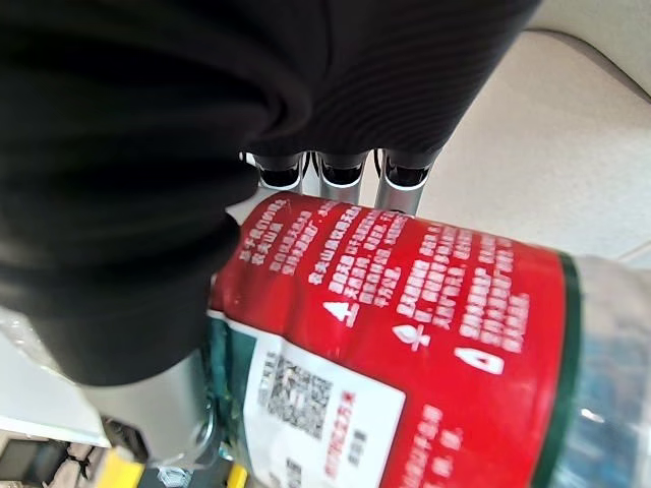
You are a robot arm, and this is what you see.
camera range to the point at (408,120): 7.0 centimetres
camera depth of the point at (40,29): 3.2 centimetres
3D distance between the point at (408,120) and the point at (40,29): 6.4 centimetres
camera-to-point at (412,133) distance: 7.5 centimetres
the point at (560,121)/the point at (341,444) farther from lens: The point at (560,121)
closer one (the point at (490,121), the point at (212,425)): The point at (212,425)
